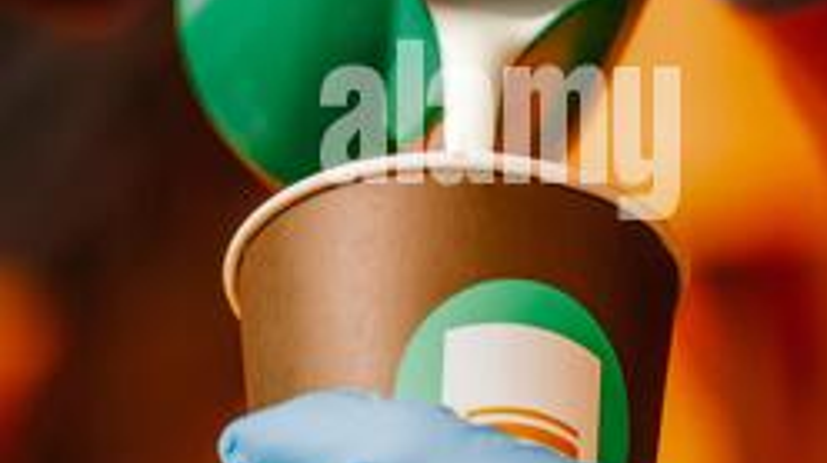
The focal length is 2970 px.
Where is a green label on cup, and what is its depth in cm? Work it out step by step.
Pixel: (525, 368)
Opposite edges: (421, 324), (628, 418)
Size in the image = √((628 − 421)² + (418 − 324)²) = 227 px
Actual size ≈ 4.1 cm
Distance from the camera = focal length × actual size / size in the image = 2970 × 4.1 / 227 = 53.6 cm
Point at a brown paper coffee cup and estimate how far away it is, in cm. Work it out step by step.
Pixel: (465, 298)
Opposite edges: (228, 254), (668, 338)
Size in the image = √((668 − 228)² + (338 − 254)²) = 448 px
Actual size ≈ 8.1 cm
Distance from the camera = focal length × actual size / size in the image = 2970 × 8.1 / 448 = 53.7 cm
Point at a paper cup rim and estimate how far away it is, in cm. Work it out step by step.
Pixel: (435, 164)
Opposite edges: (248, 214), (661, 218)
Size in the image = √((661 − 248)² + (218 − 214)²) = 413 px
Actual size ≈ 7.4 cm
Distance from the camera = focal length × actual size / size in the image = 2970 × 7.4 / 413 = 53.2 cm
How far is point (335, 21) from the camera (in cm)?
59.8
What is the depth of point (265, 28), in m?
0.618
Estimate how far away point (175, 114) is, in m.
1.007
